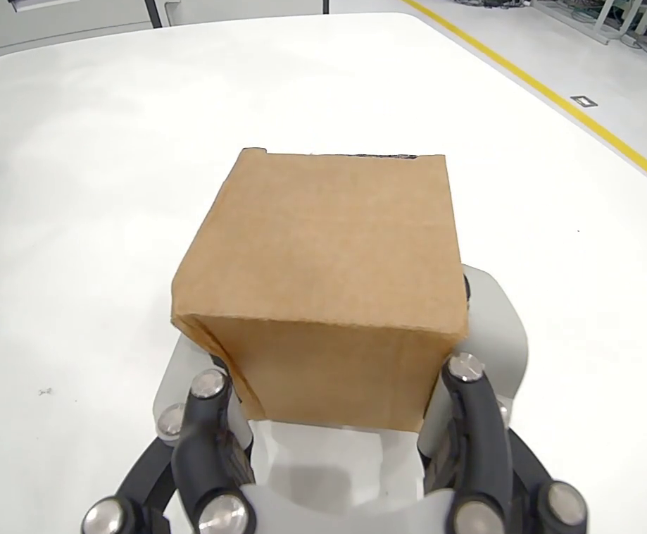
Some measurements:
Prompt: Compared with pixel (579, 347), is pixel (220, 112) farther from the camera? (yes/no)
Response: Yes.

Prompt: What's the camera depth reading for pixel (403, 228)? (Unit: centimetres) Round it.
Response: 10 cm or so.

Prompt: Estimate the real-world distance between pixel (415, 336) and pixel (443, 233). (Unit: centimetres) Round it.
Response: The distance is about 4 cm.

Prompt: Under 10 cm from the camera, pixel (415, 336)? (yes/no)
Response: Yes.

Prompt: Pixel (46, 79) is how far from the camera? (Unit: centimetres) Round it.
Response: The camera is 40 cm from pixel (46, 79).

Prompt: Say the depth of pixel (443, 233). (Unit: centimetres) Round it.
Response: Depth: 10 cm.

